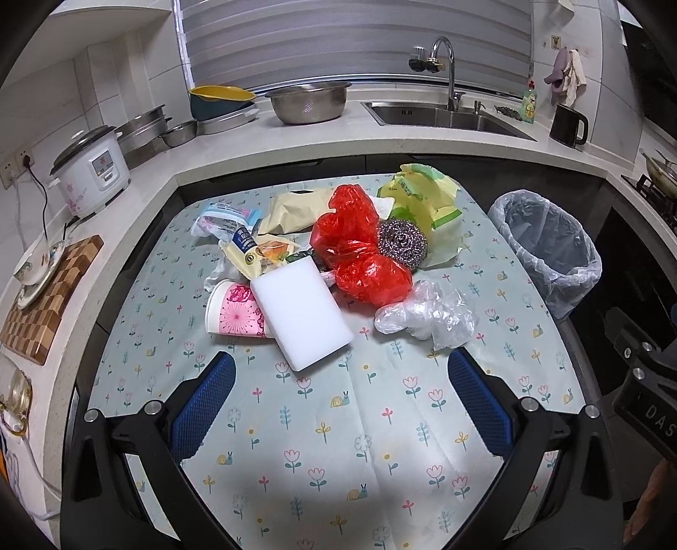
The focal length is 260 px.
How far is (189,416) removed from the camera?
2.68 inches

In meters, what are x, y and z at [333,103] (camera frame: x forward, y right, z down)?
(0.646, -0.019, -0.504)

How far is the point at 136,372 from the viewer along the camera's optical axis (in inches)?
10.26

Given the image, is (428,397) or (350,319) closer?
(428,397)

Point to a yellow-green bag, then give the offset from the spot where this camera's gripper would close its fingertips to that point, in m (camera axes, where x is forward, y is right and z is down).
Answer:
(428, 199), offset (0.191, 0.118, -0.134)

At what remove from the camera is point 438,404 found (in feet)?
0.725

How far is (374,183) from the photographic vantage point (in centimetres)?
51.9

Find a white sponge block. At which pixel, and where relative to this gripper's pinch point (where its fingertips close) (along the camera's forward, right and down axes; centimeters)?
[300,312], offset (11.9, -3.7, 0.2)

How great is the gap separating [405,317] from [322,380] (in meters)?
0.108

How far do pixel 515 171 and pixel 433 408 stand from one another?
73.0 cm

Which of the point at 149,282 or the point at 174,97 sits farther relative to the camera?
the point at 174,97

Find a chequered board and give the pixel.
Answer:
(47, 296)

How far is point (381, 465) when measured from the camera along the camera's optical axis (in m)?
0.188

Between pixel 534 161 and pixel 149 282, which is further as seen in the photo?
pixel 534 161

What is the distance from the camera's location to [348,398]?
9.32 inches

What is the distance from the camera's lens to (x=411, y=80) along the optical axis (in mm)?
894

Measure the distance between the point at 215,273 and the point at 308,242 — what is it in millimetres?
151

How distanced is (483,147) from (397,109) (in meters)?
0.507

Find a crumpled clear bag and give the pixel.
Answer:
(428, 317)

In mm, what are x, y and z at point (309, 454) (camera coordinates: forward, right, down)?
(200, -28, 167)

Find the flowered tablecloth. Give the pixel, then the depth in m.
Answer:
(338, 423), 0.220 m

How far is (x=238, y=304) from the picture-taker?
27.6cm

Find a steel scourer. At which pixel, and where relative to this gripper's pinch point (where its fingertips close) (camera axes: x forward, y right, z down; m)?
[401,242], offset (0.195, 0.079, -0.076)
